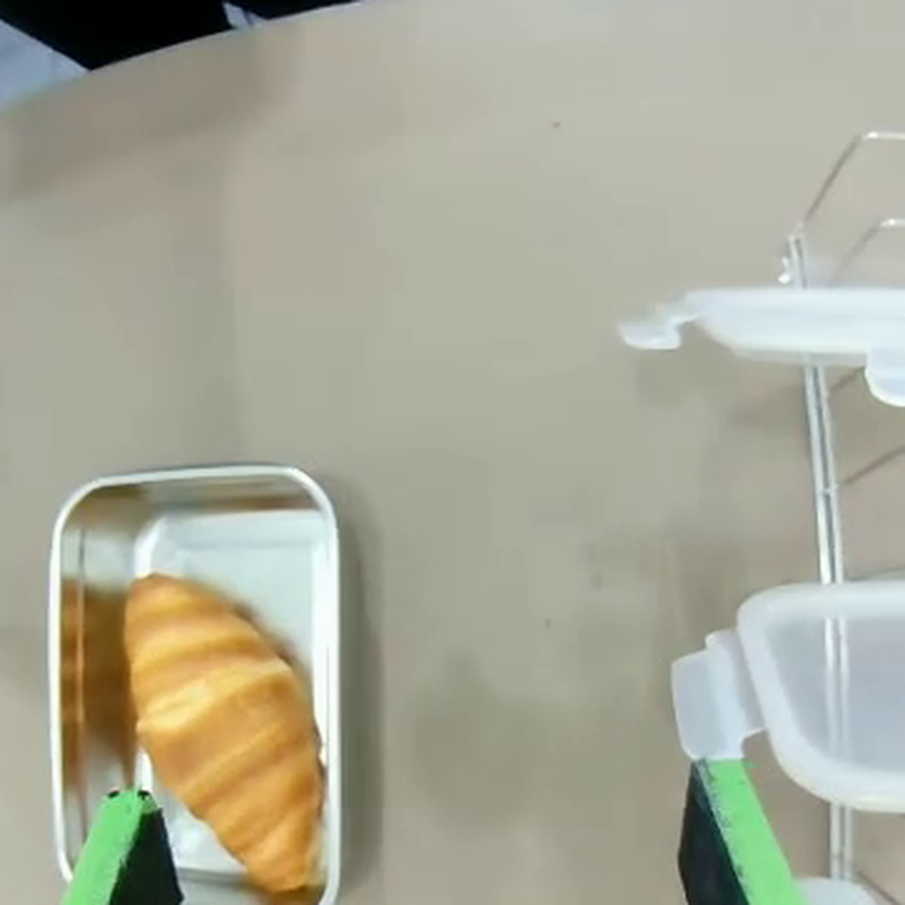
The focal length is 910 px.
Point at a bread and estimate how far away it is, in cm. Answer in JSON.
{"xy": [225, 731], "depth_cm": 35.2}
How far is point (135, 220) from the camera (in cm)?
42.2
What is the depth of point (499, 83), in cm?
38.1
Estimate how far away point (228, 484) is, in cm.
36.6
